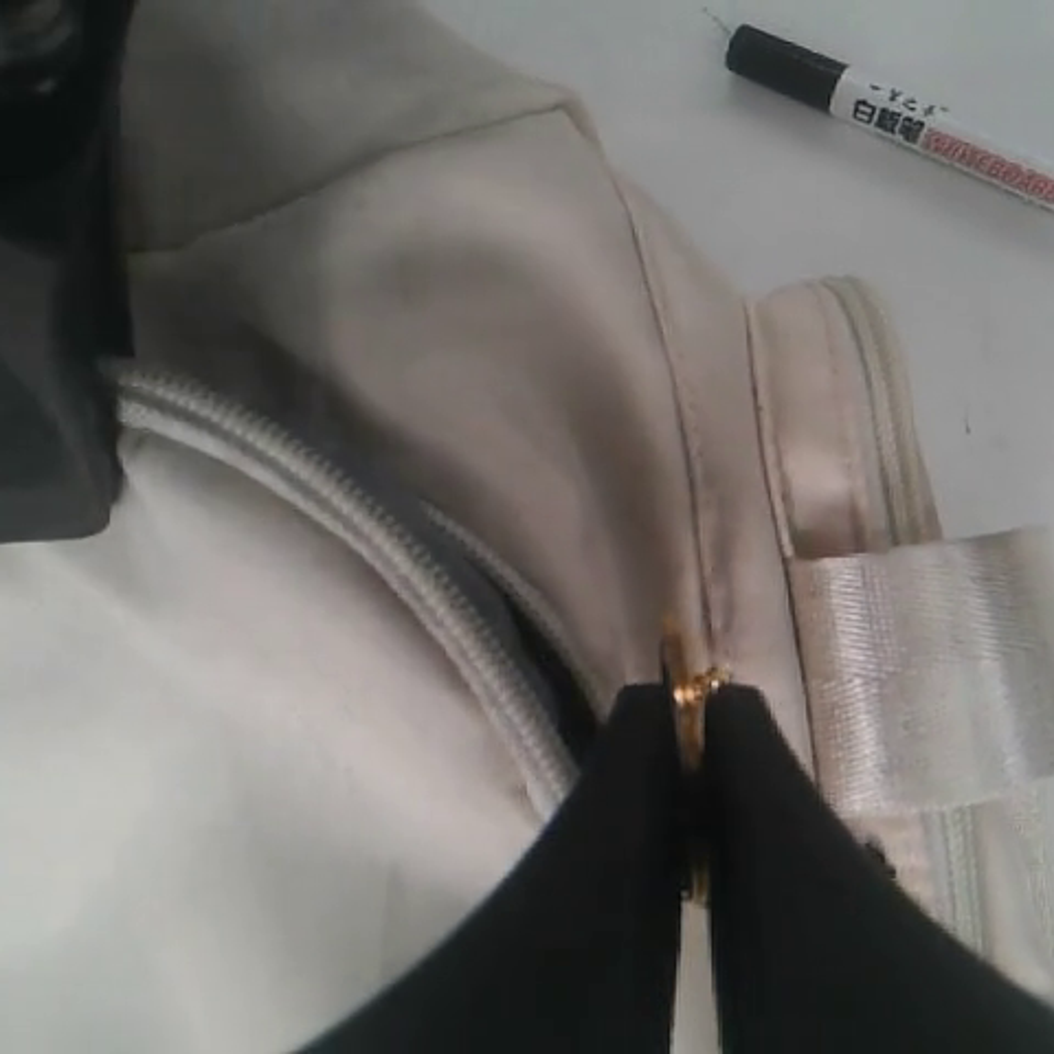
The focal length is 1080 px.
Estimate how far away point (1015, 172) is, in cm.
29.4
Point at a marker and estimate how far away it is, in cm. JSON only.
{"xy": [899, 115], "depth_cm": 29.8}
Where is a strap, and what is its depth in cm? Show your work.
Location: (947, 703)
Edges: (924, 544), (961, 805)
Span in the image = sqrt((961 - 924)^2 + (805 - 544)^2) = 264 px
Actual span: about 3.8 cm
Depth = focal length * actual span / span in the image = 1080 * 3.8 / 264 = 15.5 cm
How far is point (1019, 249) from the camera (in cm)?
30.3
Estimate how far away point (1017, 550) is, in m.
0.168
